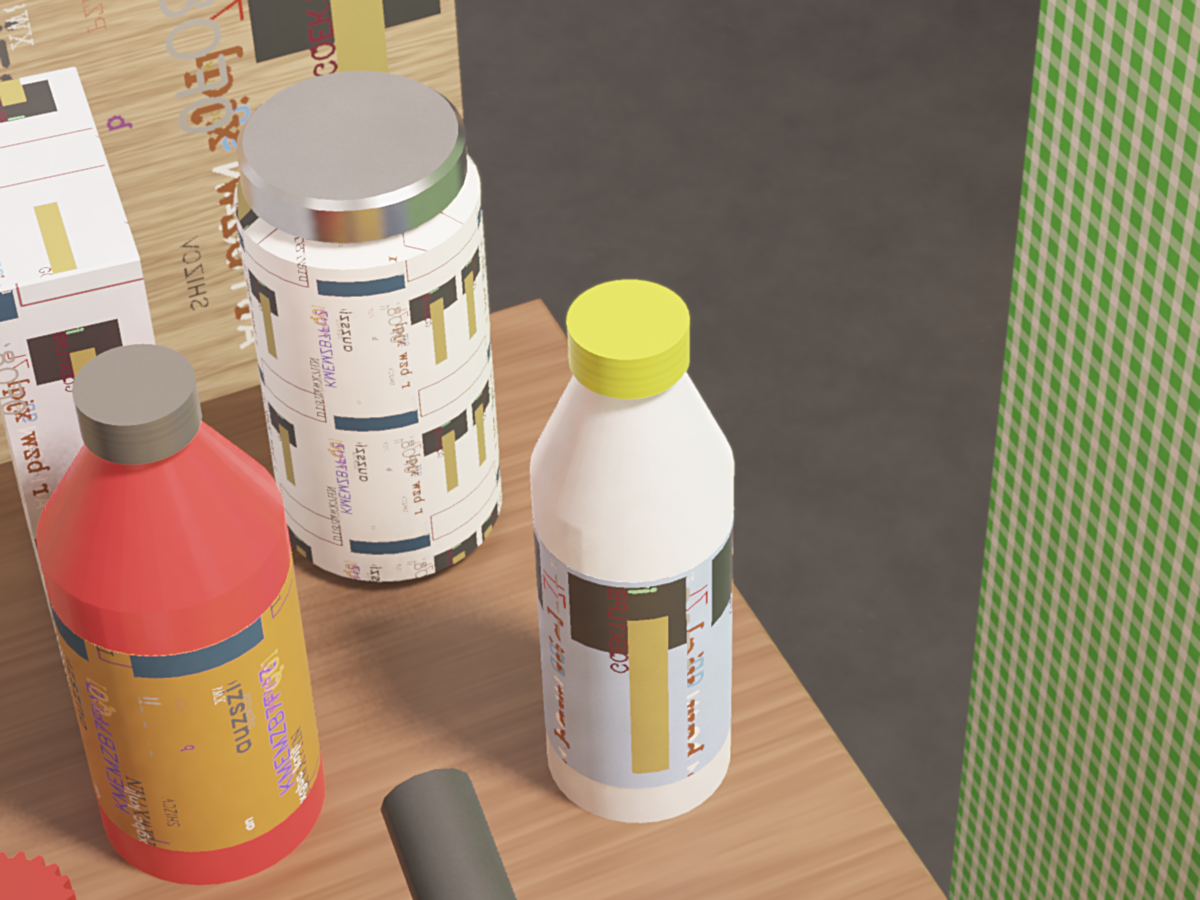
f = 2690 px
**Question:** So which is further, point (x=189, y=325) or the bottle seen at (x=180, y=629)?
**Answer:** Point (x=189, y=325)

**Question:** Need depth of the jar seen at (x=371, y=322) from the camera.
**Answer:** 74.6 cm

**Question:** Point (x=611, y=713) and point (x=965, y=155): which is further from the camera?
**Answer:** Point (x=965, y=155)

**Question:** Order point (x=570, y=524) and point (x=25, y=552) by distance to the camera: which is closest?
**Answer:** Point (x=570, y=524)

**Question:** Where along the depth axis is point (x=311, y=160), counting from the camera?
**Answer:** 73.5 cm

